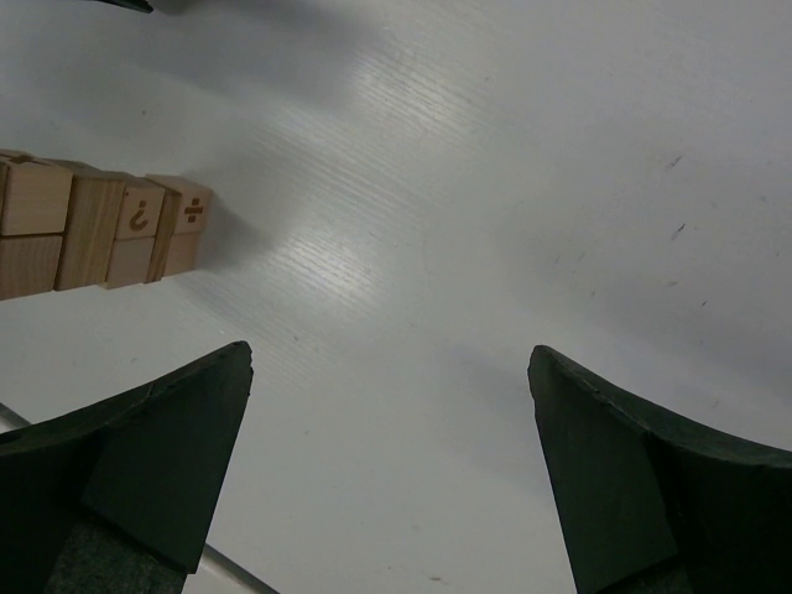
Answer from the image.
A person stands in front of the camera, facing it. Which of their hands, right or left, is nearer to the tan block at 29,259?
right

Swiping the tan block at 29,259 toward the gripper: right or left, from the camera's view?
right

